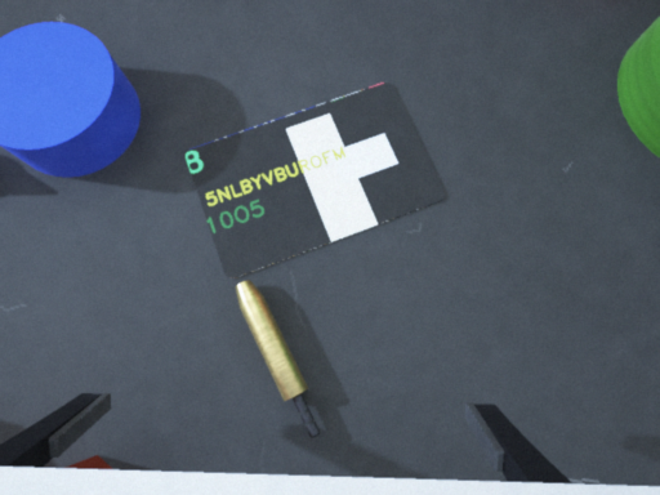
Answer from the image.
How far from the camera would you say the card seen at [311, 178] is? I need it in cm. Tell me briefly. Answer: I'd estimate 16.9 cm.
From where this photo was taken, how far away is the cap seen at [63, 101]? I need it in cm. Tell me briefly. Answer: It's about 15.2 cm away.
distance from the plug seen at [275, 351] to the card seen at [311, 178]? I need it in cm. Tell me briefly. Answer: Estimated: 6.5 cm.
